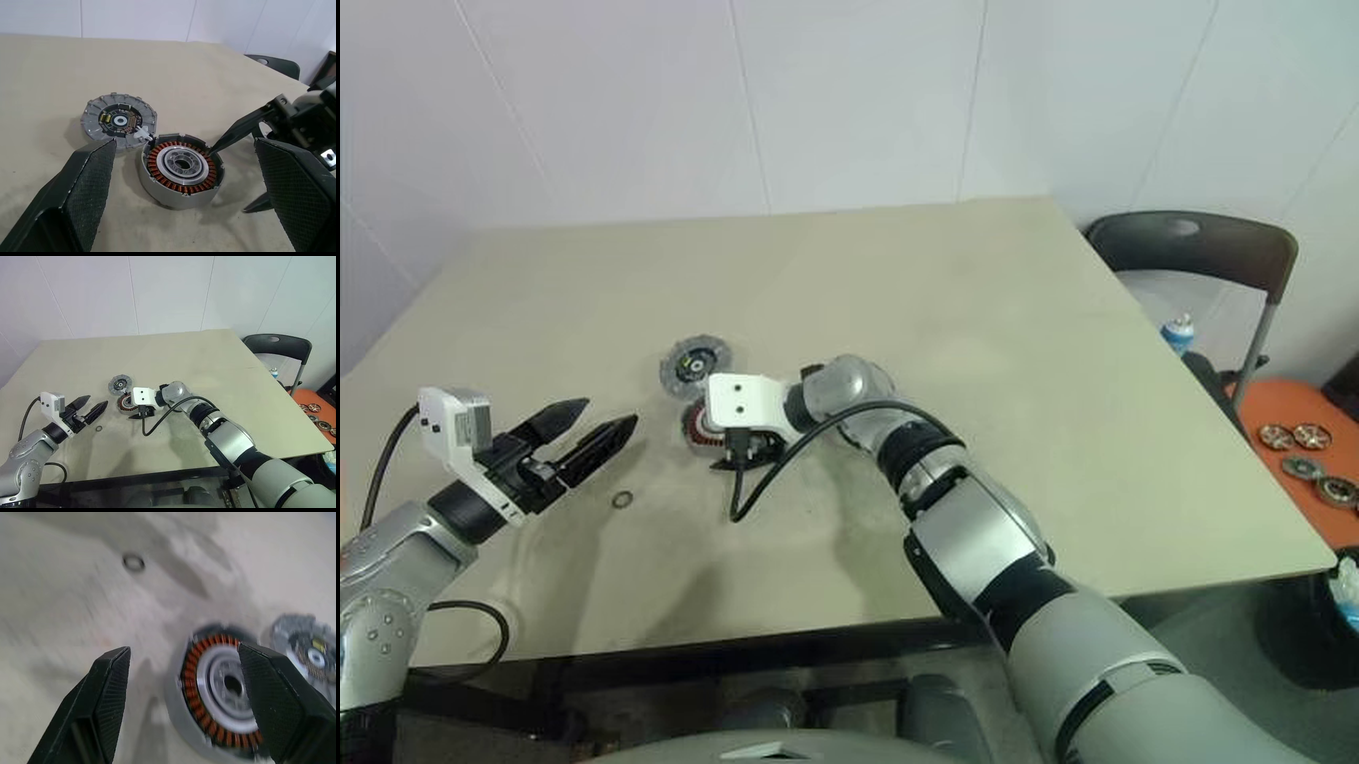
How much deeper does pixel column 85, row 7 sit in the image than pixel column 184, row 207? A rough figure will do.
It's 37 centimeters deeper.
Does the camera see pixel column 298, row 159 from a shorter distance than the lid near column 119, row 119?
yep
Looking at this photo, what's the depth of the motor housing near column 180, row 170? A rough figure will do.
I'd say 21 centimeters.
From this vantage point, how far off is pixel column 320, row 141? A rough figure will do.
Around 19 centimeters.
Give me the depth of pixel column 132, row 145. A rough figure will do.
The camera is 21 centimeters from pixel column 132, row 145.
What distance separates pixel column 287, row 156 from the camera? A rough figure will do.
About 8 centimeters.
Looking at this photo, what's the depth of pixel column 214, row 224? A rough figure will do.
I'd estimate 20 centimeters.
Measure how far the motor housing near column 180, row 170 and the lid near column 119, row 119 are from each other. A rough figure will do.
I'd say 9 centimeters.
